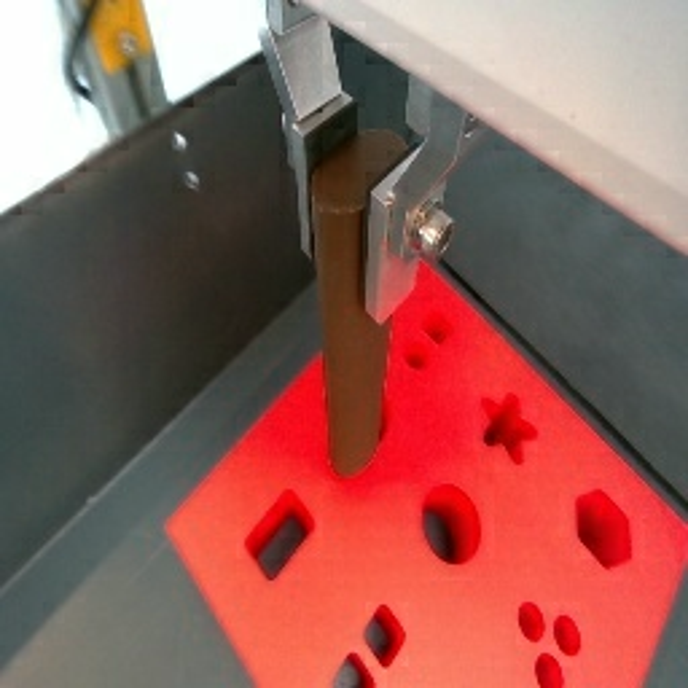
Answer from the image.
Depth order question: does the point at (353, 243) come after the point at (565, 288) going away from the camera? Return a boolean. False
What distance separates the point at (603, 651) from the camera? Reply in plain English. 22.8 cm, roughly.
Estimate depth: the point at (221, 186). Reply in plain English. That's 27.5 cm.
Depth to the point at (635, 329), please. Reply in plain English. Roughly 31.8 cm from the viewpoint.
Guess how far the point at (213, 495) is from the lens. Reply in plain English. Close to 24.7 cm.
Let me check the distance from the point at (221, 186) to the point at (603, 651). Reply in plain English. I get 30.5 cm.
How far does the point at (36, 530) lie from the point of view of this shot? Reply in plain English. 26.7 cm from the camera.
